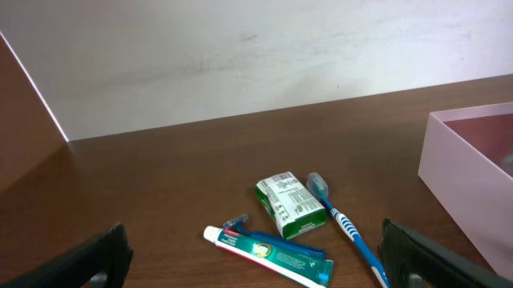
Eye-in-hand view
(1) Work out how far left or right the blue-white toothbrush @ <316, 184> is from the claw. Roughly is fine.
Solution: right: 8 centimetres
(2) How much farther forward along the tool axis is the blue-white toothbrush @ <316, 184> than the fingertips? Roughly is fine.
Solution: 21 centimetres
